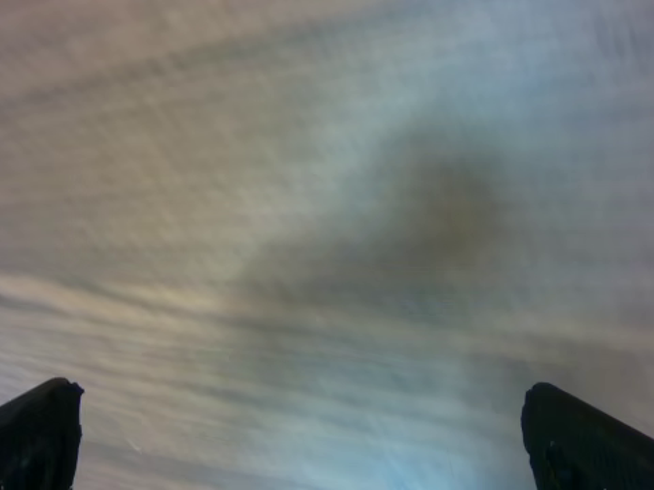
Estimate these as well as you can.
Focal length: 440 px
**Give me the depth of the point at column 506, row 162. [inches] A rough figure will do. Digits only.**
5

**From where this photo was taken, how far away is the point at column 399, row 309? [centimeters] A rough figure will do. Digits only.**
15

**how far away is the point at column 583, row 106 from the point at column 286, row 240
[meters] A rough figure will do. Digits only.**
0.10

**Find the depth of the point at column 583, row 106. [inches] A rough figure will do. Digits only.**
5

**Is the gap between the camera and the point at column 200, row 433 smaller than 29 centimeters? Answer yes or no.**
yes

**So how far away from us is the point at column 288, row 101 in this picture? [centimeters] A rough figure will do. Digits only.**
15

